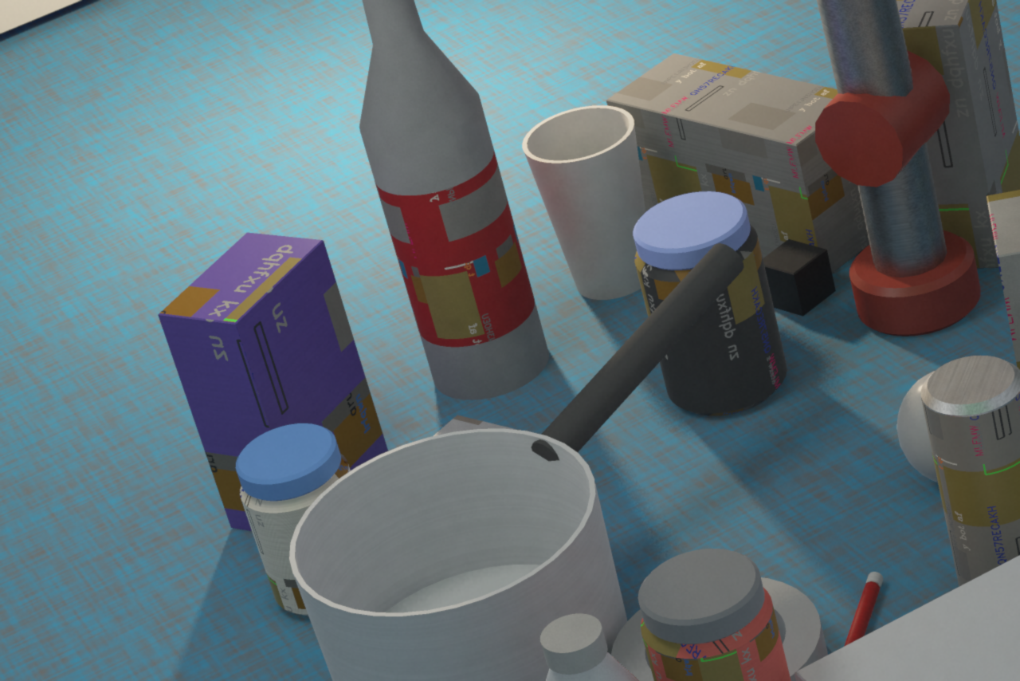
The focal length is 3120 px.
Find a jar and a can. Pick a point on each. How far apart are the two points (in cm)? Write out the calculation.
Jar: at (710, 620), depth ~ 148.2 cm
Can: at (977, 458), depth ~ 159.4 cm
Gap across the image ~ 16.1 cm
Depth gap = 159.4 - 148.2 = 11.2 cm
Distance = sqrt(gap across the image**2 + depth gap**2) = sqrt(16.1**2 + 11.2**2) = 19.6 cm
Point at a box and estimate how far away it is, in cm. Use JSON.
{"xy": [743, 151], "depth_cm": 197.3}
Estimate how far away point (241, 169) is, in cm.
231.6
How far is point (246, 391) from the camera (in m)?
1.818
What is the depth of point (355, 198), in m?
2.232
